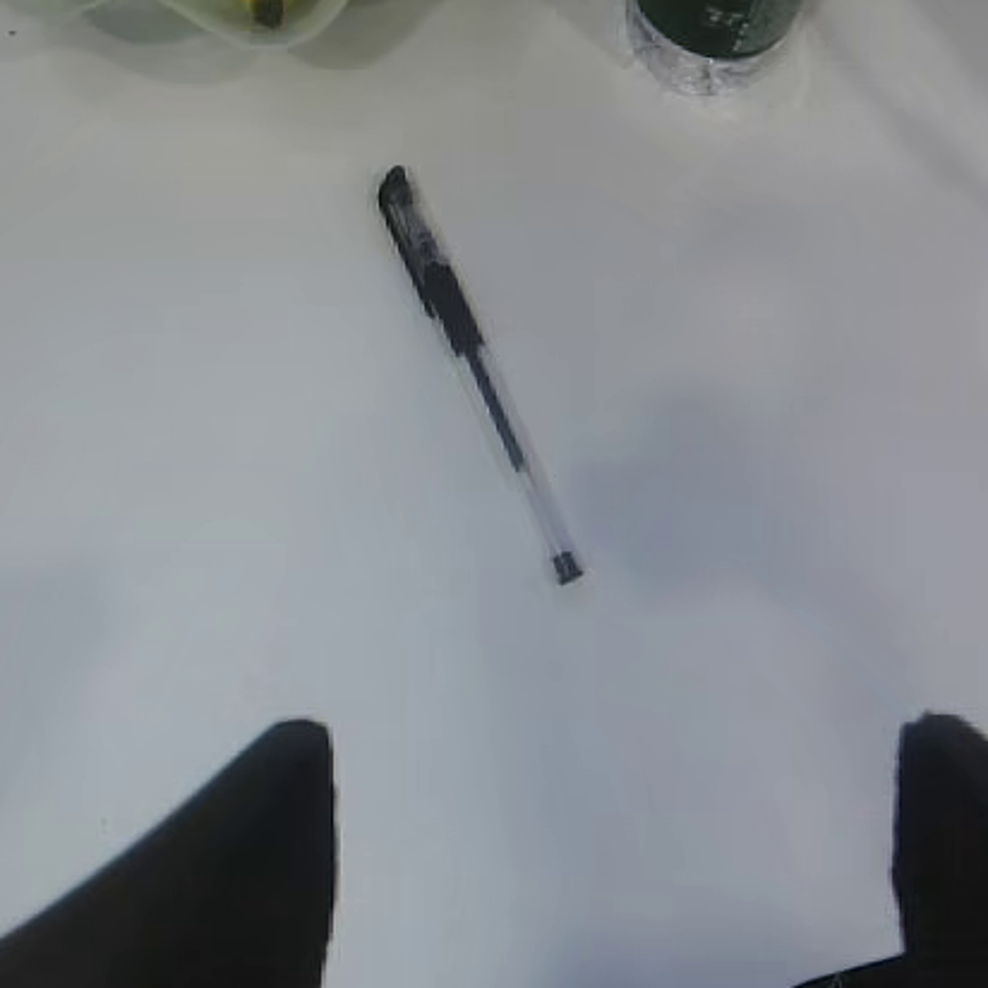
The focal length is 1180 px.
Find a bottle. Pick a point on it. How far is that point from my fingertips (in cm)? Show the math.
Where the fingertips would meet: at (618, 801), depth ≈ 12.0 cm
Bottle: at (708, 15), depth ≈ 38.1 cm
Ahead = object depth − fingertip depth = 38.1 − 12.0 = 26.1 cm
Right of the fingertips ≈ 3.4 cm
Down from the fingertips ≈ -18.5 cm
Straight-line distance = √(ahead² + right² + down²) = √(26.1² + 3.4² + (-18.5)²) = 32.2 cm
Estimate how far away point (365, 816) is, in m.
0.348
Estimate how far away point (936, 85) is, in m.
0.444
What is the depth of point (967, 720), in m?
0.384
